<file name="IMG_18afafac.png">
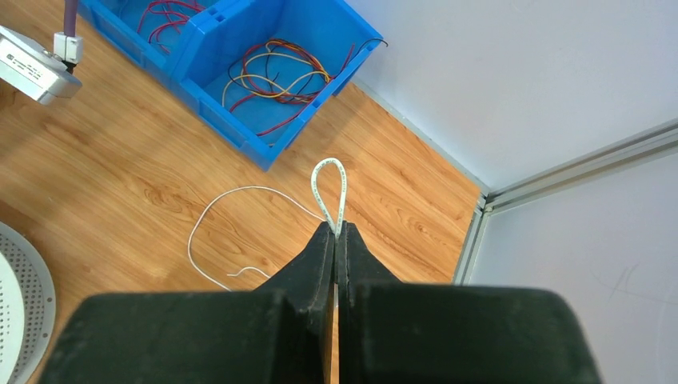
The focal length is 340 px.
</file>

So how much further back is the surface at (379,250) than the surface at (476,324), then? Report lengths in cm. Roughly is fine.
The extra depth of the surface at (379,250) over the surface at (476,324) is 47 centimeters.
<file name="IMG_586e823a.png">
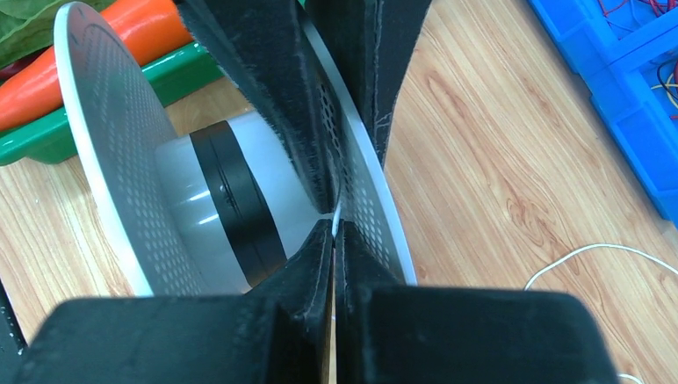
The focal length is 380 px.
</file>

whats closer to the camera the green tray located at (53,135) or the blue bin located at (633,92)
Looking at the green tray located at (53,135) and the blue bin located at (633,92), the camera sits closer to the green tray.
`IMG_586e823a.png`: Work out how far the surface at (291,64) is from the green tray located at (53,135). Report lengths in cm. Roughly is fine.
Measured point to point, the surface at (291,64) and the green tray located at (53,135) are 21 centimeters apart.
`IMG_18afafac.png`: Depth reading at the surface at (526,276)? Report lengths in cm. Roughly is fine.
The depth at the surface at (526,276) is 51 centimeters.
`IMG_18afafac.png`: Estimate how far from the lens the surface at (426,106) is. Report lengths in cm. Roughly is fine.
The picture puts the surface at (426,106) at a depth of 59 centimeters.
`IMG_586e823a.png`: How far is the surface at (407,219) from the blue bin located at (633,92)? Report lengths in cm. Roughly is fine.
The blue bin located at (633,92) lies at a distance from the surface at (407,219) of about 20 centimeters.
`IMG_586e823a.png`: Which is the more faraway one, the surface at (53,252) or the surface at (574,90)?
For the surface at (53,252) versus the surface at (574,90), the deeper object is the surface at (574,90).
